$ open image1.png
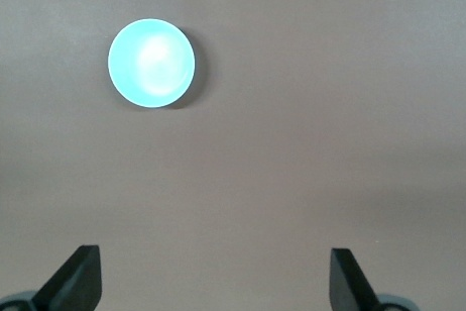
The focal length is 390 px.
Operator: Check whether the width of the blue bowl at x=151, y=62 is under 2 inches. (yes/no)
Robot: No.
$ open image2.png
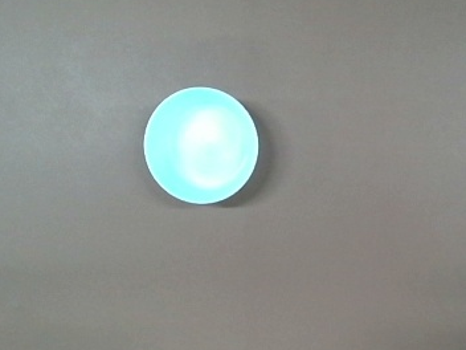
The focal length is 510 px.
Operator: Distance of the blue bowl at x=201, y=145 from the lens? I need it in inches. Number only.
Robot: 22.2
